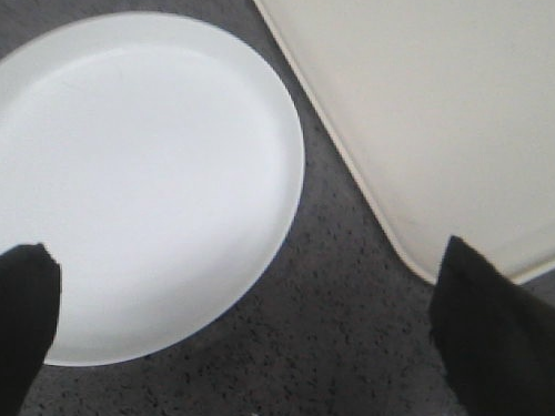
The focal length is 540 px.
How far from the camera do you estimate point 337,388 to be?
0.789ft

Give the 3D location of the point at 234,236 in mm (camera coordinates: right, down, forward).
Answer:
(-21, 14, 266)

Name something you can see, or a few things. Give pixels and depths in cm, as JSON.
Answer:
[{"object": "white plate", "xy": [114, 179], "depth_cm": 28.2}]

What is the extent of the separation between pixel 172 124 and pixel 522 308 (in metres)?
0.239

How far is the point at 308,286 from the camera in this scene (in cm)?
25.7

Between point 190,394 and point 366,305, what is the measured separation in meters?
0.087

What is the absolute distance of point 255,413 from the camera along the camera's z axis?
0.238 m

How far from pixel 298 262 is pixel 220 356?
5.5cm

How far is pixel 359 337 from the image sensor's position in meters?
0.248

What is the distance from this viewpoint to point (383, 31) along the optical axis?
308mm

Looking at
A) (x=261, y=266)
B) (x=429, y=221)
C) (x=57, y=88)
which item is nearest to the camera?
(x=261, y=266)

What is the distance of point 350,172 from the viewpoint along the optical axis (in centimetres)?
27.8

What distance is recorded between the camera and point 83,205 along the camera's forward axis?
0.276 meters

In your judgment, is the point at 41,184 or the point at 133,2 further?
the point at 133,2

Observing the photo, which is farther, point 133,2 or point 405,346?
point 133,2

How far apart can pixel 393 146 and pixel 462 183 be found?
0.037 metres

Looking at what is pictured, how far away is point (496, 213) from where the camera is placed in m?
0.262

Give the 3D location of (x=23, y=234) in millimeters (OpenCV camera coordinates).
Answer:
(-128, 13, 272)
